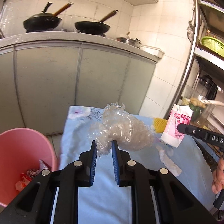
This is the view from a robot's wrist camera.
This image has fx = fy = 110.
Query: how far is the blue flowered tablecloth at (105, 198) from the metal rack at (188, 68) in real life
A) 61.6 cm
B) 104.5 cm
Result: A
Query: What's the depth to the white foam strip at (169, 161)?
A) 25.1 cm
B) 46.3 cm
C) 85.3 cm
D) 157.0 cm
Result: A
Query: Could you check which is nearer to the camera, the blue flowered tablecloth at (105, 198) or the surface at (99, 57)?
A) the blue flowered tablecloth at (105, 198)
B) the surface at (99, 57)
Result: A
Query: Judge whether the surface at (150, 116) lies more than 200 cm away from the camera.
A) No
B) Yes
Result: A
